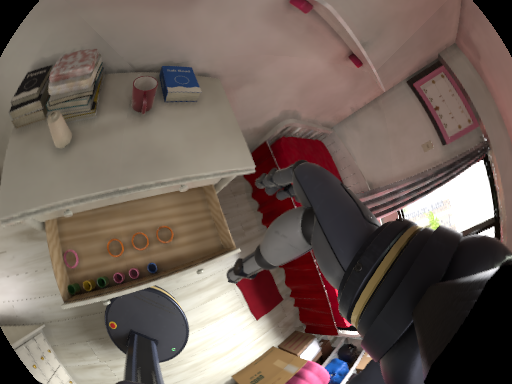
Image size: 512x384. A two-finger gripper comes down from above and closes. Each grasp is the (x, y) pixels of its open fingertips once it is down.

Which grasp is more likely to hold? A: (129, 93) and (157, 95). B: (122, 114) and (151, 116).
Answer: A

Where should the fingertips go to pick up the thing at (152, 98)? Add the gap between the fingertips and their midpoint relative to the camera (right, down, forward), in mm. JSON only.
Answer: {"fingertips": [[128, 94], [155, 97]], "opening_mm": 88, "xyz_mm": [-333, -281, 380]}

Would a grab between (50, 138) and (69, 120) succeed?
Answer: No

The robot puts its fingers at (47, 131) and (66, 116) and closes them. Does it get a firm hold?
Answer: Yes

